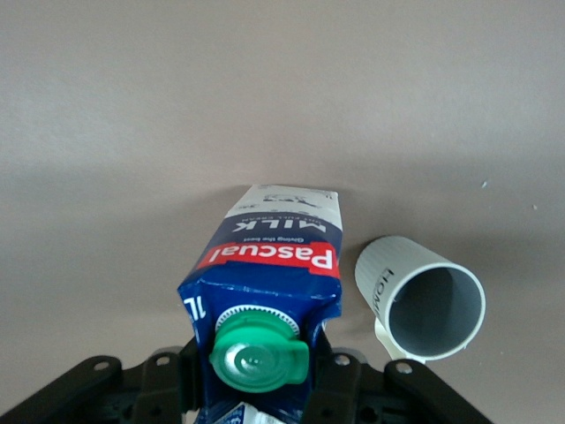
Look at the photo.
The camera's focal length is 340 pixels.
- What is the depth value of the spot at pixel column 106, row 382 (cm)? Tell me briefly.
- Roughly 10.3 centimetres.
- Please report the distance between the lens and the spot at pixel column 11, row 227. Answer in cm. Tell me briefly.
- Estimated at 32.0 centimetres.
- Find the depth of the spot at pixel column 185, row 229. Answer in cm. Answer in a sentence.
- Its depth is about 33.3 centimetres.
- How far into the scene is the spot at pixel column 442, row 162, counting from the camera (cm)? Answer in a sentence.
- It's 34.0 centimetres away.
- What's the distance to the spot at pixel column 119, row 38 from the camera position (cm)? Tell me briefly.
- Somewhere near 29.7 centimetres.
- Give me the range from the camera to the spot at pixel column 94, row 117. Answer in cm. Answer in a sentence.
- I'd say 30.8 centimetres.
